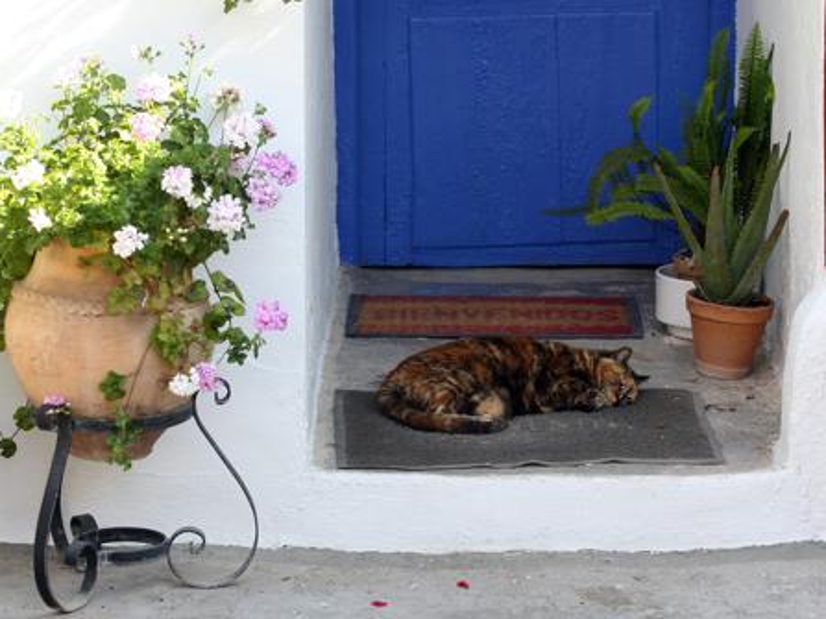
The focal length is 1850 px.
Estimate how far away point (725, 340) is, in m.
5.977
